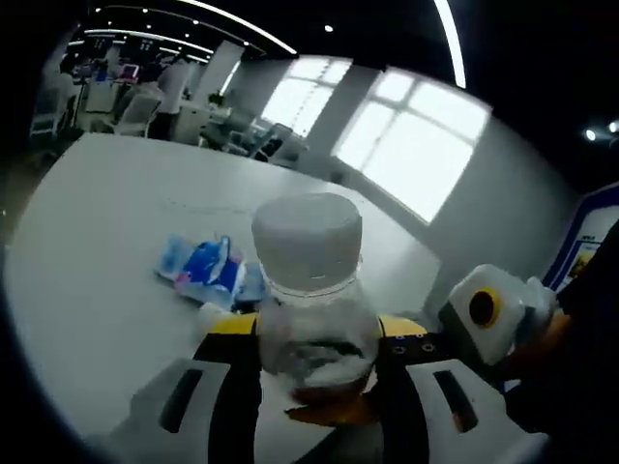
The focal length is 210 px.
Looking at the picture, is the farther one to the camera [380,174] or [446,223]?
[380,174]

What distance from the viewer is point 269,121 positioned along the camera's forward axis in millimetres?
3836

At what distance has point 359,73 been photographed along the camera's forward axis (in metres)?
2.510

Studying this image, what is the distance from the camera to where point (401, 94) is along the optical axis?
216.7 centimetres

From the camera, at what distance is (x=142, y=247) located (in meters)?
0.276

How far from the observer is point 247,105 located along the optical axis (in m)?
4.331

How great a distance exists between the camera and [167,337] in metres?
0.195

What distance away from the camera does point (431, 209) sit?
2.065 metres

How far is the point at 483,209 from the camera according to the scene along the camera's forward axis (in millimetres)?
1640

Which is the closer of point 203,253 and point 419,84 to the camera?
point 203,253

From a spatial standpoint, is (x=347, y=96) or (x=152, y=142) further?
(x=347, y=96)

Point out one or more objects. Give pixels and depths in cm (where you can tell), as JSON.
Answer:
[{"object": "bottle", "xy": [314, 300], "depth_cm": 6.9}, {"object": "table", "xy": [87, 241]}]

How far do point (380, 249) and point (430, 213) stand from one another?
153.0cm

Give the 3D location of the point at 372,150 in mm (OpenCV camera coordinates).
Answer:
(748, -1099, 2529)

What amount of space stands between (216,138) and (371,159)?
203.7 cm

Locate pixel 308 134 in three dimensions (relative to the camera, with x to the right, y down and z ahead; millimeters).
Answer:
(-155, -1641, 3182)

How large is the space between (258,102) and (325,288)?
5.262 m

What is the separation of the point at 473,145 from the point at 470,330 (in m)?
2.507
